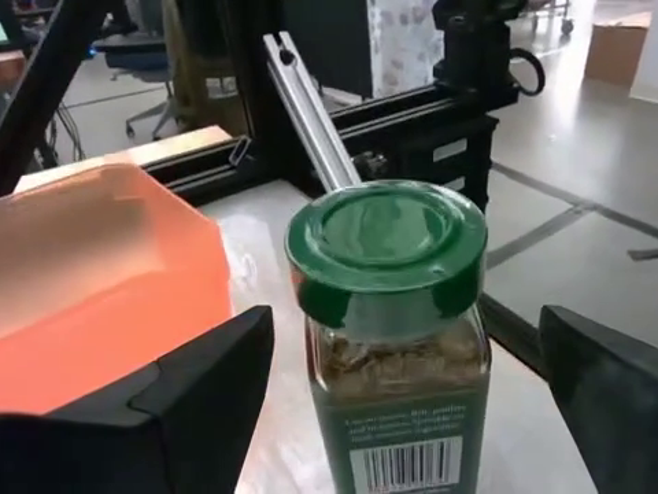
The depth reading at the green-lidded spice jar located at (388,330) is nine centimetres.
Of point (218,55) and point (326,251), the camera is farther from point (218,55).
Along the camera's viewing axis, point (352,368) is ten centimetres out.
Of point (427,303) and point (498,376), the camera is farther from point (498,376).
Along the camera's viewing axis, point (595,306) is one hundred thirty-one centimetres out.
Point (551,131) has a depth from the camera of two hundred forty-seven centimetres.
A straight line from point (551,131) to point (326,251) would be two hundred eighty centimetres long.
